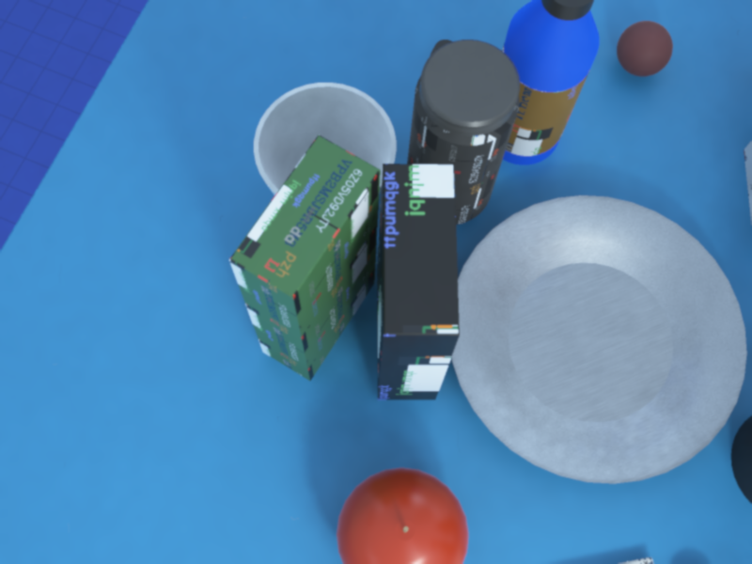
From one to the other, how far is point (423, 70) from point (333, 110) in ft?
0.355

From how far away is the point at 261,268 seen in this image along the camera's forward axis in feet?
1.548

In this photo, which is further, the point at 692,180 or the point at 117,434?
the point at 692,180

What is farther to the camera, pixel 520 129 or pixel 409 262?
pixel 520 129

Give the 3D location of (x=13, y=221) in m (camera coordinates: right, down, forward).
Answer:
(-0.604, -0.101, 1.604)

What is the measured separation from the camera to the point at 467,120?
539 mm

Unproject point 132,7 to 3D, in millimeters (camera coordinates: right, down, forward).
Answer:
(-442, -496, 1742)

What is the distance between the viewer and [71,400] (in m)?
0.633

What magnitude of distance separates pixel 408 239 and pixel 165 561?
26.6cm

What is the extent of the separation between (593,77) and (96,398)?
424mm

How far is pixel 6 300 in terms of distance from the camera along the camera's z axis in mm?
654

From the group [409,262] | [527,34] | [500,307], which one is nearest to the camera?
[409,262]

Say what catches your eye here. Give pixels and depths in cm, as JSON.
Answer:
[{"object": "jar", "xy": [465, 117], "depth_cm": 53.9}]

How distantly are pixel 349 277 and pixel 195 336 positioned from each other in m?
0.138

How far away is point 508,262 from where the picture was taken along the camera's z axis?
65.5 centimetres

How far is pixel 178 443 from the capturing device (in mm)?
625

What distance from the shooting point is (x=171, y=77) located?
712 mm

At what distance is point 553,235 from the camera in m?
0.662
